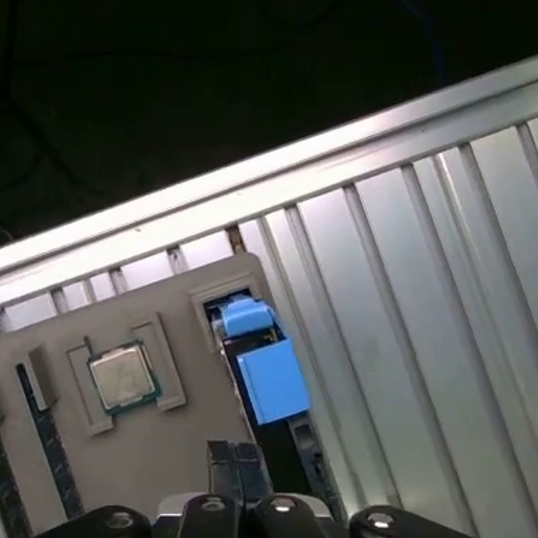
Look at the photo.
Determine the physical width of the processor chip. (Unit: cm)
3.4 cm.
